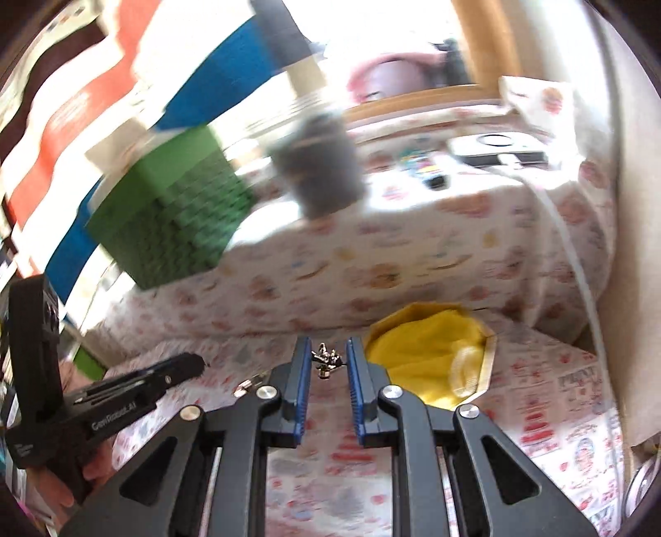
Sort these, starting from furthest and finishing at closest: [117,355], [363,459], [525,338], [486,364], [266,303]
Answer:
1. [117,355]
2. [266,303]
3. [525,338]
4. [363,459]
5. [486,364]

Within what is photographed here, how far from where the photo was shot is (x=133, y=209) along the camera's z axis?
0.182 meters

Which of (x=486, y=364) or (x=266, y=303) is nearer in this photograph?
(x=486, y=364)

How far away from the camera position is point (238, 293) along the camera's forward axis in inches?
11.28

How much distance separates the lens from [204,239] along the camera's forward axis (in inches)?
8.69

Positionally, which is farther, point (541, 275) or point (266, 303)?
point (266, 303)

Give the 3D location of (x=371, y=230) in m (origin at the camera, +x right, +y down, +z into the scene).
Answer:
(0.033, -0.038, 0.196)

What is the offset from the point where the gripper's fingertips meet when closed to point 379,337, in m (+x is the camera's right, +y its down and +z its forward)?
(0.048, 0.021, 0.109)

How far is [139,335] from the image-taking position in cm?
43.9

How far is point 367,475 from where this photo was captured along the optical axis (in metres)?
0.164

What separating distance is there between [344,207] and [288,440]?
0.186 m

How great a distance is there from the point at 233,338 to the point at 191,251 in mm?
182

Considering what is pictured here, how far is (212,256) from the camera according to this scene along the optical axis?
0.754 ft

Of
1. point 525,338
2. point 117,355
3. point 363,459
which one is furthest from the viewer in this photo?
point 117,355

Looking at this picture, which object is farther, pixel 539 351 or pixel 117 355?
pixel 117 355

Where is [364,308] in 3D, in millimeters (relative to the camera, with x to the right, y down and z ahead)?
(39, 32, 272)

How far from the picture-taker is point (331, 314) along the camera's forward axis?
28.6 centimetres

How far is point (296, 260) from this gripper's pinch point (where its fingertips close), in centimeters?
12.5

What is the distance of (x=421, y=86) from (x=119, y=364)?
2.963 feet

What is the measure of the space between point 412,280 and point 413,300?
0.029 m

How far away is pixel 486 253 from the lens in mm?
190

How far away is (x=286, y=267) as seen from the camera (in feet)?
0.807

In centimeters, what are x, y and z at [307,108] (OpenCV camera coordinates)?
(-1.6, -12.5, 15.6)

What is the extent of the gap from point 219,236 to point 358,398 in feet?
0.732

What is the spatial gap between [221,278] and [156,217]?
105 mm

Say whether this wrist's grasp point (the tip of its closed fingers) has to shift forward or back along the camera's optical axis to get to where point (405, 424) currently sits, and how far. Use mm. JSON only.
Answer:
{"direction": "back", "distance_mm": 68}

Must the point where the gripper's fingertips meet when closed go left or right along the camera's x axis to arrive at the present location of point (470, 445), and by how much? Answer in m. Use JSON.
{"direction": "right", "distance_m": 0.036}
